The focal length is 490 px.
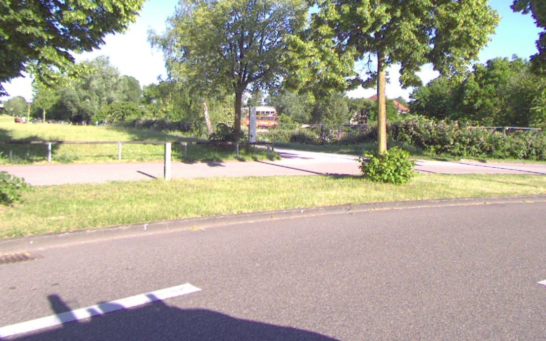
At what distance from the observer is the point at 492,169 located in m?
19.4

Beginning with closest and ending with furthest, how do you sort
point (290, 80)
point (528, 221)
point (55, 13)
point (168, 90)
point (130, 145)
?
1. point (528, 221)
2. point (55, 13)
3. point (290, 80)
4. point (130, 145)
5. point (168, 90)

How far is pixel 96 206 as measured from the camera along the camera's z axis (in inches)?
324

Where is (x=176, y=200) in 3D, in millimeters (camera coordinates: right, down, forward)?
(-1832, 546, 9269)

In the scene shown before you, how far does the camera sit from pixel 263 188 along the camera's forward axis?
11353 mm

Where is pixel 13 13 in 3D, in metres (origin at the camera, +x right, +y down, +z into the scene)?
(-4.71, -2.73, 8.43)

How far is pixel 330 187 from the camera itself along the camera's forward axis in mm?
12201

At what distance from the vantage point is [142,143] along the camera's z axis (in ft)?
66.0

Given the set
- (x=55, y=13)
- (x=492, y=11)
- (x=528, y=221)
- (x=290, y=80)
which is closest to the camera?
(x=528, y=221)

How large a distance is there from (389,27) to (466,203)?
15.4 ft

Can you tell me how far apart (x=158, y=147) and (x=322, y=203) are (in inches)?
462

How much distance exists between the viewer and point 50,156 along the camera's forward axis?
47.8 ft

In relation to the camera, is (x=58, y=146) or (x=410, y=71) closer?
(x=410, y=71)

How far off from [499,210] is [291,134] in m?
26.7

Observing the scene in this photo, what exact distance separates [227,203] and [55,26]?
5092mm

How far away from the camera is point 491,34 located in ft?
49.2

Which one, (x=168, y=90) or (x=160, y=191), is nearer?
(x=160, y=191)

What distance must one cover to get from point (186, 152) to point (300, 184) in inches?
240

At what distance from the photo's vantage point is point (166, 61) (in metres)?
38.8

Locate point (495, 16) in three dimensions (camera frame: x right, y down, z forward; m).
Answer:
(6.40, -4.31, 14.38)

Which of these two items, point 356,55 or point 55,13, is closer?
point 55,13

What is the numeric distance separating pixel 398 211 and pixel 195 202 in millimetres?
3782

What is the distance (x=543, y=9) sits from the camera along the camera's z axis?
58.0 feet
